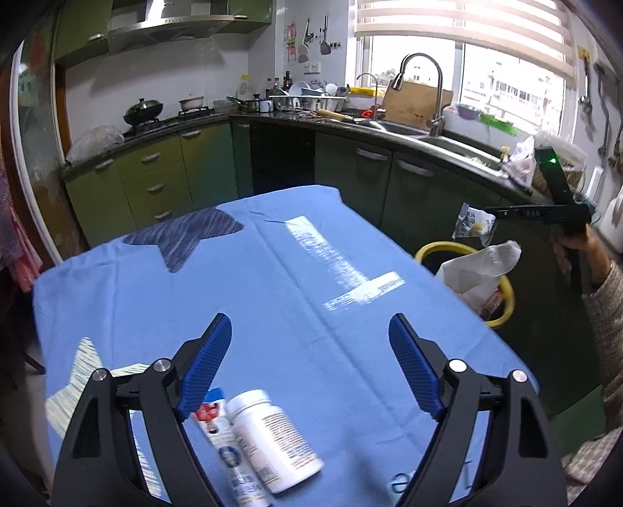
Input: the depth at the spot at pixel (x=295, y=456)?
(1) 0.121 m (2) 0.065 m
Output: 1
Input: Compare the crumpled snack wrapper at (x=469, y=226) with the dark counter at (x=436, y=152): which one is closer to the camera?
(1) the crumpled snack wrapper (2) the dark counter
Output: 1
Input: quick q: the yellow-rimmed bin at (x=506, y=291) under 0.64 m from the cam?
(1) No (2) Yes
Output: 2
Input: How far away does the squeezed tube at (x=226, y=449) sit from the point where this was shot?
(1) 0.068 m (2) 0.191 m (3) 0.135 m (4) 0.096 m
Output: 3
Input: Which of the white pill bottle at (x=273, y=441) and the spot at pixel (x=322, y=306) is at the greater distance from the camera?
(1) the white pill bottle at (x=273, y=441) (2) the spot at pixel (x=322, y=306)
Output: 2
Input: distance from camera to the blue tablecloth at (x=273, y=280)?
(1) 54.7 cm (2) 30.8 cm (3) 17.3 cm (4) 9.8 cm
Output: 2
